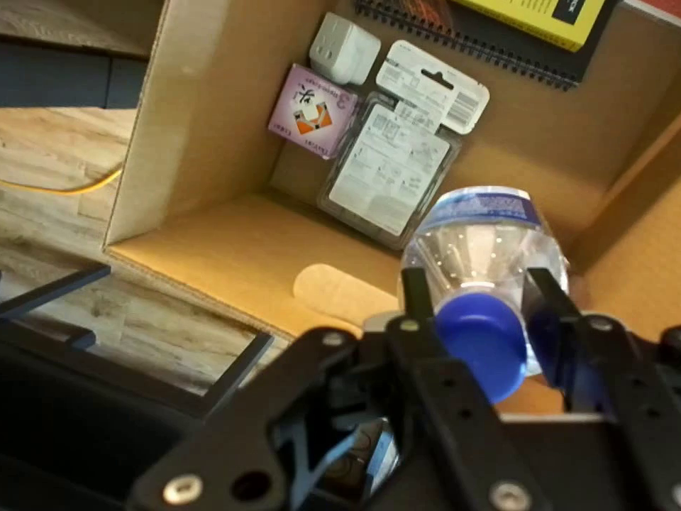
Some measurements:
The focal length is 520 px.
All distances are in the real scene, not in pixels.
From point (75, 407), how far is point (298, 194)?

892mm

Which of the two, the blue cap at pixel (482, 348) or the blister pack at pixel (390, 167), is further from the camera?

The blister pack

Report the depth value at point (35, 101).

661mm

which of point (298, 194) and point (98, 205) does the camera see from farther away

Point (98, 205)

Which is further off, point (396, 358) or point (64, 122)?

Point (64, 122)

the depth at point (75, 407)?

1157mm

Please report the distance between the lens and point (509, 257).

182mm

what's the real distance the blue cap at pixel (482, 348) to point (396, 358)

50mm

